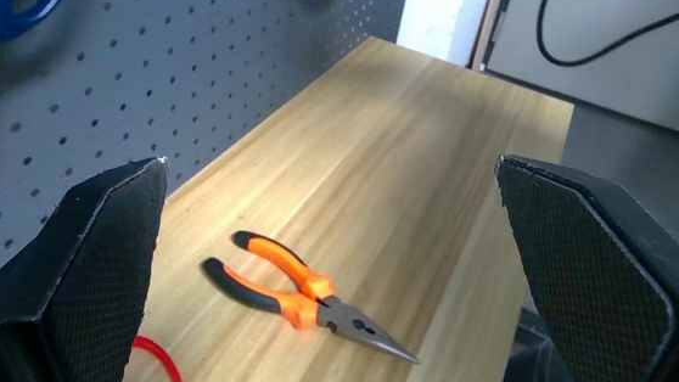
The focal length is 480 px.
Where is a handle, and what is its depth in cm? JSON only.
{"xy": [315, 284], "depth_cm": 34.6}
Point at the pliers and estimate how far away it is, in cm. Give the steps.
Position in the image: (312, 308)
Edge pixels: (302, 328), (328, 277)
Apparent size = √((328 − 302)² + (328 − 277)²) = 57 px
Physical size ≈ 4.0 cm
Distance = focal length × physical size ÷ apparent size = 480 × 4.0 ÷ 57 = 33.7 cm
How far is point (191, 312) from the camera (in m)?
0.34
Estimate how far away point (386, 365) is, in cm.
32.1
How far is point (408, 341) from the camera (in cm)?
33.6
